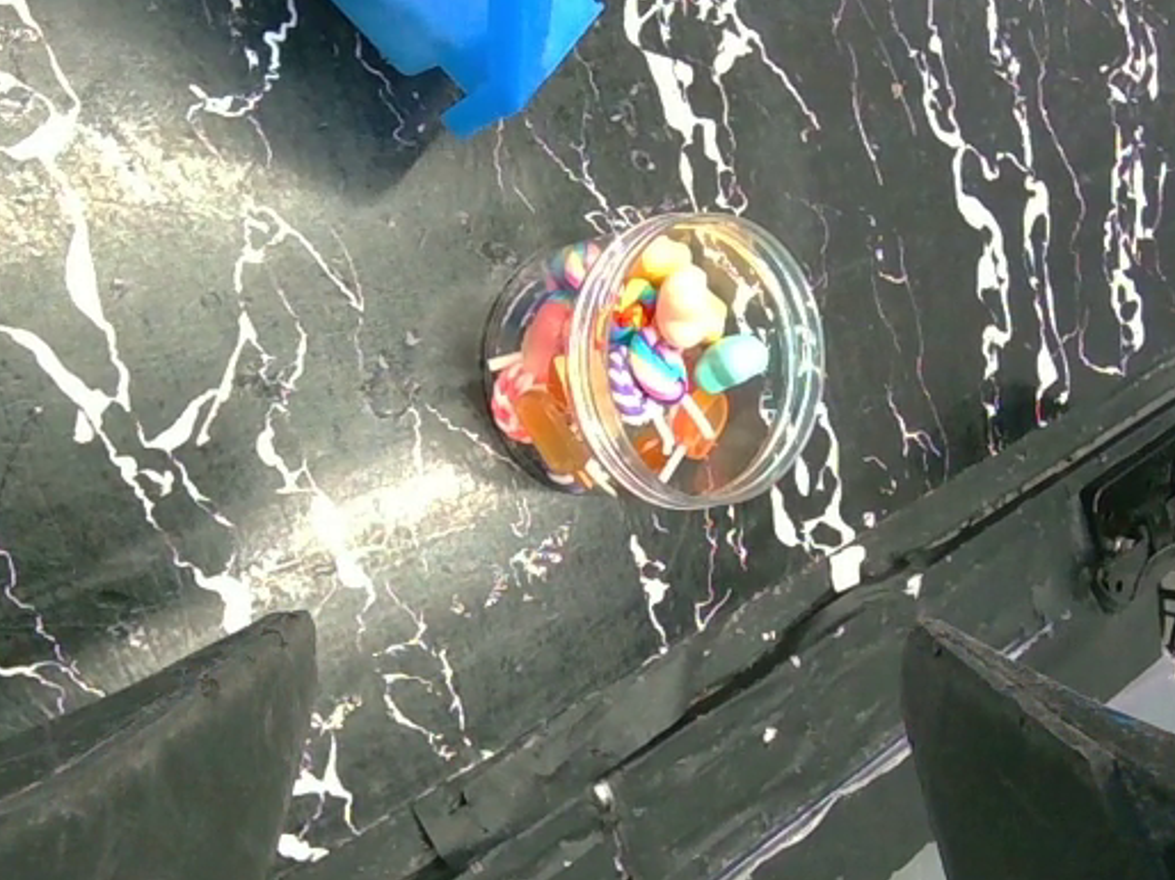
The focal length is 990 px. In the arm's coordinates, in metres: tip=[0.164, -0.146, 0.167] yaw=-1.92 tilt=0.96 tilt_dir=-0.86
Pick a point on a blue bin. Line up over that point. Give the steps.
Blue bin: pixel (485, 19)
Going straight down, the gripper lands at: (294, 547)
Offset right in the image ≈ 0.027 m
Offset up in the image ≈ 0.127 m
Image right, in the arm's axes = (cos(yaw), sin(yaw)) = (cos(-1.92), sin(-1.92)) = (-0.342, -0.940)
Image up, in the arm's axes = (-sin(yaw), cos(yaw)) = (0.940, -0.342)
Move = offset right × image right + offset up × image up = 0.027 × (-0.342, -0.940) + 0.127 × (0.940, -0.342) = (0.110, -0.069) m
Target = tip + move = (0.164, -0.146) + (0.110, -0.069) = (0.274, -0.215) m
Length of the move = √(0.110² + (-0.069)²) = 0.130 m
Lined up to begin with (within 0.02 m)? 0.130 ≥ 0.02, so no
